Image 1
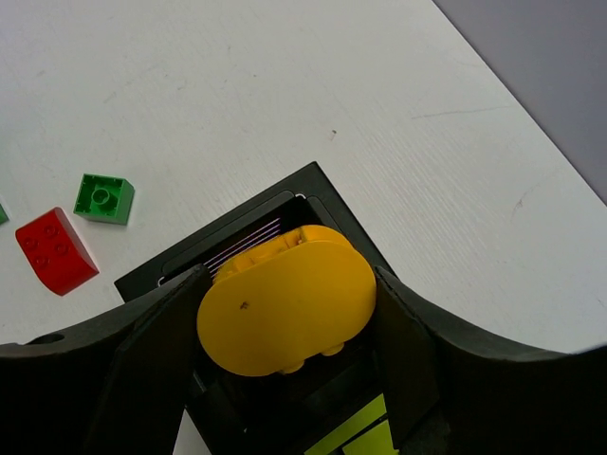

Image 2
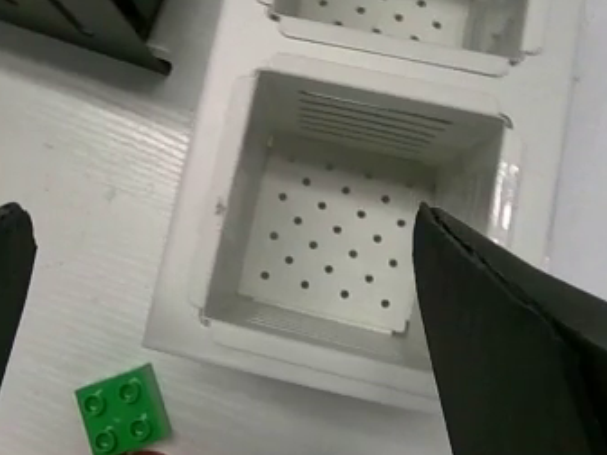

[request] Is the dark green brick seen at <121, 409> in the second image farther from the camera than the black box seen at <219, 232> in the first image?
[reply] Yes
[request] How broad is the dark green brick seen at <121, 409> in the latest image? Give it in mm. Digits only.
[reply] 36
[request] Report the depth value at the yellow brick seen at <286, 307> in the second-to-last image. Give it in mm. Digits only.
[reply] 123
